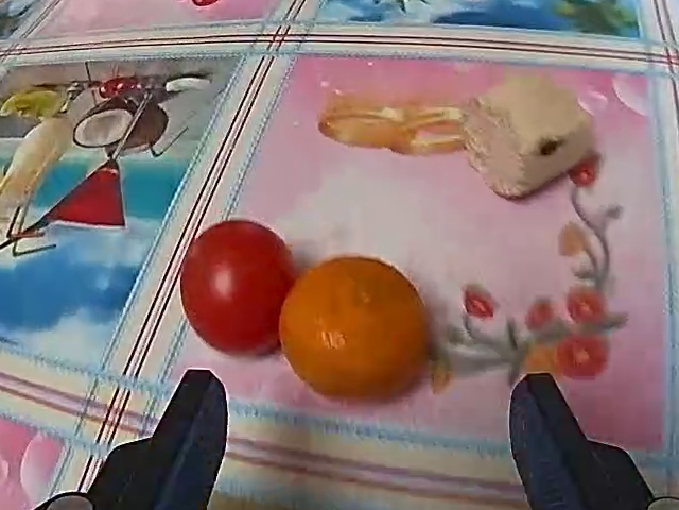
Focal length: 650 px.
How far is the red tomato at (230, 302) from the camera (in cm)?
15.6
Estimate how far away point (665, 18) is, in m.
0.22
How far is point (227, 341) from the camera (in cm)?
15.2
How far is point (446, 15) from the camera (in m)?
0.24
